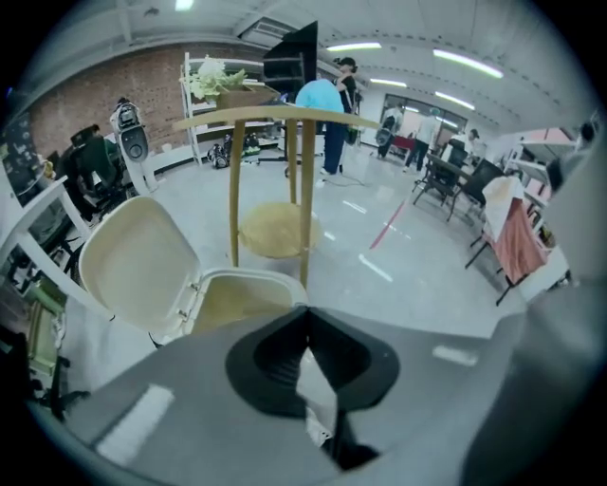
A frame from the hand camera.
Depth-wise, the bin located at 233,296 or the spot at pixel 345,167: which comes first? Going with the bin located at 233,296.
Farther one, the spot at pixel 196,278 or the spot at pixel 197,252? The farther one is the spot at pixel 197,252.
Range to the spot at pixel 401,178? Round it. 2.4 metres.
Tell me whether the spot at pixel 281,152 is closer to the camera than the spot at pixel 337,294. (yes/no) no
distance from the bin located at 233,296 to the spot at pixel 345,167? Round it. Approximately 2.6 metres.
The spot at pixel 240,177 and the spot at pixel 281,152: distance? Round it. My estimate is 1.6 metres.
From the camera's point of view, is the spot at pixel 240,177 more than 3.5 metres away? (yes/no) no
